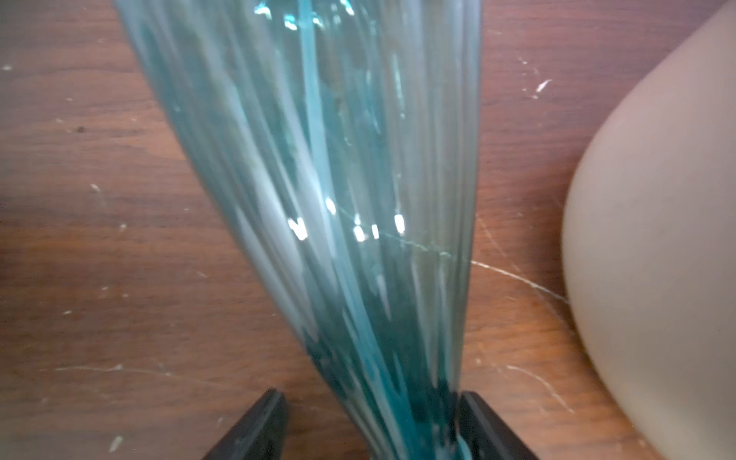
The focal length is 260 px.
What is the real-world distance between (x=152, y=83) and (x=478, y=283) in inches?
6.60

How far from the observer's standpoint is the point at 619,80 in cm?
13.5

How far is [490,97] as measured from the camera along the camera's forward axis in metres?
0.128

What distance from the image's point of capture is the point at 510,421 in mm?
97

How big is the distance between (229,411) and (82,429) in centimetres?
5.1

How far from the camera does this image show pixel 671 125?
73 mm

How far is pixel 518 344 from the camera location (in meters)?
0.102

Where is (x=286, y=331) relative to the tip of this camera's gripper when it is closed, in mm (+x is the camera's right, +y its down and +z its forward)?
(-32, -20, 5)

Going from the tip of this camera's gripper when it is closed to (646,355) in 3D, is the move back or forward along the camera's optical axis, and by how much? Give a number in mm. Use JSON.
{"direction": "back", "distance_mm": 20}

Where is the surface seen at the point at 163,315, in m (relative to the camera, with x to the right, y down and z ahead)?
(-0.079, 0.025, 0.100)

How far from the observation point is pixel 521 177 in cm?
11.9

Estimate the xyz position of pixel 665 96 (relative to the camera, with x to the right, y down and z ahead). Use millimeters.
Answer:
(90, -43, 78)

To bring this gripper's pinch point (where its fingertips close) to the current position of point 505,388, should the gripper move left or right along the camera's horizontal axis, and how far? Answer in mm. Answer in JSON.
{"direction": "right", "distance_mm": 52}

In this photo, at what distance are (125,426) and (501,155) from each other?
7.18 inches

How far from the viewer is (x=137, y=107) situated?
0.117 metres

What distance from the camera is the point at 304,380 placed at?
0.320 feet

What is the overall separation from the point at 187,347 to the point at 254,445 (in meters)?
0.050

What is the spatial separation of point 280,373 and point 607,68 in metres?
0.211

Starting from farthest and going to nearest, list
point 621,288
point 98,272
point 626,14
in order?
point 626,14
point 98,272
point 621,288

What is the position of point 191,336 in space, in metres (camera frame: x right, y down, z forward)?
(-0.067, 0.032, 0.099)

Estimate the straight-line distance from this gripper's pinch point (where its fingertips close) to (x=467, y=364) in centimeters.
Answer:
4.0

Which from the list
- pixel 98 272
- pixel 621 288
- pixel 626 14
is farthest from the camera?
pixel 626 14

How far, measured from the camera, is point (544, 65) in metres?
0.134

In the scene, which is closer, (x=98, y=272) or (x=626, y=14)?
(x=98, y=272)

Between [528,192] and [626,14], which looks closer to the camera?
[528,192]

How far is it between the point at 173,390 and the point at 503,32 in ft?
0.710
